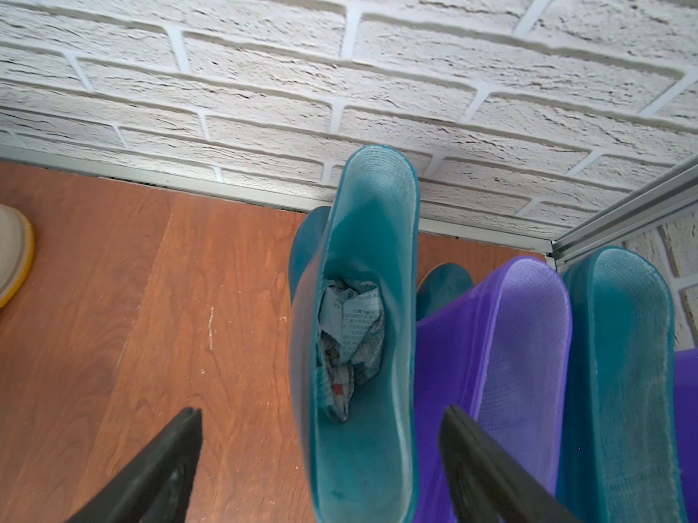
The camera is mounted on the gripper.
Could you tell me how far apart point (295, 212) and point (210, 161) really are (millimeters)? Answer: 144 mm
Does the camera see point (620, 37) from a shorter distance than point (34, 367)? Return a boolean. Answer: true
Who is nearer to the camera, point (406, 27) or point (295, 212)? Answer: point (406, 27)
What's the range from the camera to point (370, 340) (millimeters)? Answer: 234 mm
